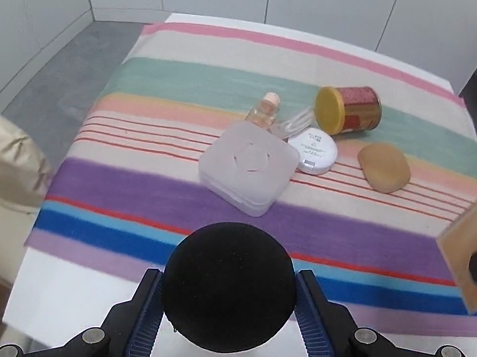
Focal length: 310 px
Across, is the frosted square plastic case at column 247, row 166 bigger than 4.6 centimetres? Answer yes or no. yes
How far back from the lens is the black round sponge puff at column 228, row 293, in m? 0.110 metres
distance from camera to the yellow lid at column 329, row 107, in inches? 12.5 inches
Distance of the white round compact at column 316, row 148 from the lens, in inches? 12.3 inches
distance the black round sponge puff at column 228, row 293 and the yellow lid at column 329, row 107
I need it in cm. 27.5 centimetres
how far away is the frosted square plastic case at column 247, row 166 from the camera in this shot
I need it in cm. 28.6 centimetres
